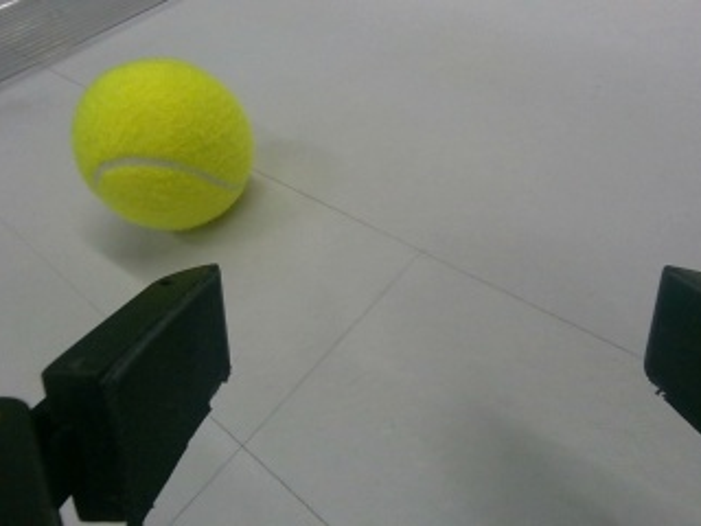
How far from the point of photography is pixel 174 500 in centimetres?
14.0

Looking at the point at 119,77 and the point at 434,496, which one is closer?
the point at 434,496

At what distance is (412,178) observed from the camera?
8.37 inches

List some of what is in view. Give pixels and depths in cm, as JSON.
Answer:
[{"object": "ball", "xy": [163, 143], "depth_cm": 17.2}]

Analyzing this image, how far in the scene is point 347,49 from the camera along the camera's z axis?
12.01 inches

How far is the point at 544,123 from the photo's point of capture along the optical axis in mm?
222

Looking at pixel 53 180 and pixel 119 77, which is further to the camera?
pixel 53 180

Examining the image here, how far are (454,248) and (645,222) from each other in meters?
0.074

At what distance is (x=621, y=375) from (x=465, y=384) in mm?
47

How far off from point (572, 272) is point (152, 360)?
0.144m

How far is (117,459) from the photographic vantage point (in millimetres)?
63

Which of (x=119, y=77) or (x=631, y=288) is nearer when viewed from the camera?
(x=631, y=288)

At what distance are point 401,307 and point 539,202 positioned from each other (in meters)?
0.075

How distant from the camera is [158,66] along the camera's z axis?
182mm

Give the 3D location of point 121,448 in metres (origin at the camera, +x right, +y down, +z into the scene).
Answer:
(-0.029, 0.024, 0.063)

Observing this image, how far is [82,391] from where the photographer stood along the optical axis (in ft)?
0.202

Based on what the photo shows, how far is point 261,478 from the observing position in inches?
5.48

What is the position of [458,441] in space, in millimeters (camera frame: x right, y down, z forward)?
(31, 51, 135)
